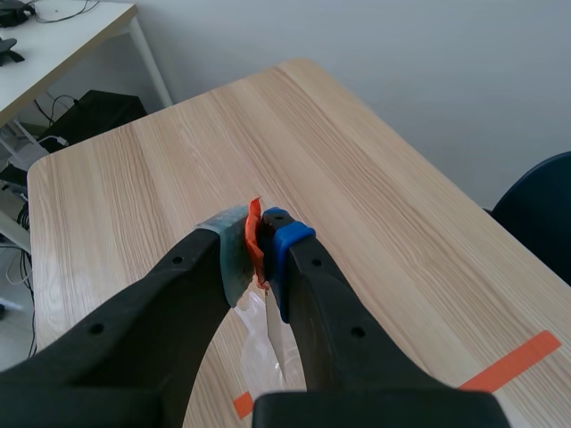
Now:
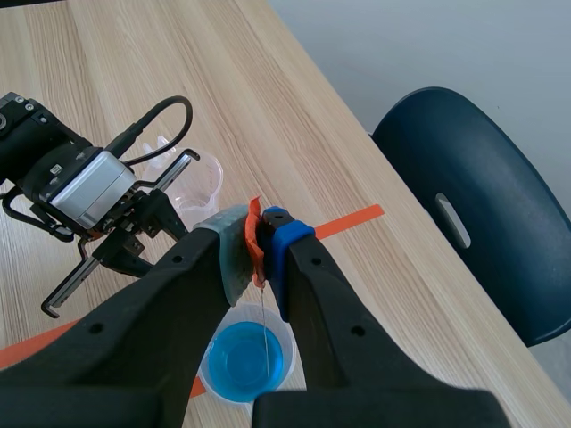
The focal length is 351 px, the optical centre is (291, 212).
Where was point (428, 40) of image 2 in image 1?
[523, 77]
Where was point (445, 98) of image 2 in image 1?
out of view
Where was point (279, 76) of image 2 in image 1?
[367, 165]
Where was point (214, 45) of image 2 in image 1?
[285, 142]
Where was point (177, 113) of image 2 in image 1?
hidden
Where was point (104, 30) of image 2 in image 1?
[169, 147]
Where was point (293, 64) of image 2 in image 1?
[380, 147]
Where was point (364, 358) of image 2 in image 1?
on the gripper
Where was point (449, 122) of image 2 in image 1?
out of view
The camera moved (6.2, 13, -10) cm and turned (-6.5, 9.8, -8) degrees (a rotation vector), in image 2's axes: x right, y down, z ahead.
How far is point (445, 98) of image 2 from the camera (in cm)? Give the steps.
Same point in image 1: out of view, so can't triangulate
Depth ≈ 58.1 cm
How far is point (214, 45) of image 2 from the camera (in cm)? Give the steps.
Same point in image 1: (285, 142)
Lens distortion: small
Corrected for the turn = (285, 142) rotated by (6.5, -9.8, 8) degrees = (236, 94)
Shift in y = 94 - 45 = 49 px
Pixels from centre = 94 - 212 = -118 px
Depth = (focal length * move down - pixels from centre * move ahead) / shift = (351 * 13 - (-118) * (-10)) / 49 = (4563 - 1180) / 49 = 3383 / 49 = 69.0 cm
